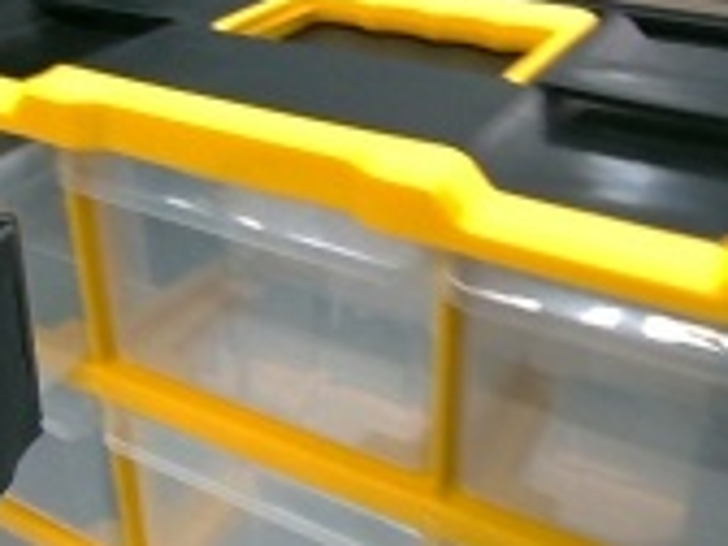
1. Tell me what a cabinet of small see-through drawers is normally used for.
It is normally used for storing and sorting small parts such as screws, nails or craft supplies.
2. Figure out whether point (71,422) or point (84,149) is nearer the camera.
Point (84,149), I think.
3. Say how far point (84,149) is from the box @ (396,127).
It comes to 8.8 centimeters.
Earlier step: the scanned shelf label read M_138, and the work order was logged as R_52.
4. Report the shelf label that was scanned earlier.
The scanned shelf label read M_138.
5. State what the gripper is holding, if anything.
The gripper doesn't appear to be holding anything.
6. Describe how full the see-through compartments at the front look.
Apparently empty
